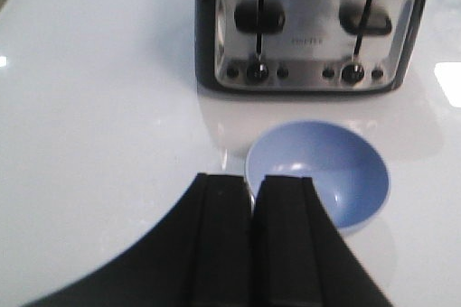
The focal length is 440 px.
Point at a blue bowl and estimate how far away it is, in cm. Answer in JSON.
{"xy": [347, 170], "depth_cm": 46.0}
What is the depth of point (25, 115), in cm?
52.9
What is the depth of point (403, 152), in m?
0.507
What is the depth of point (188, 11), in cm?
70.3
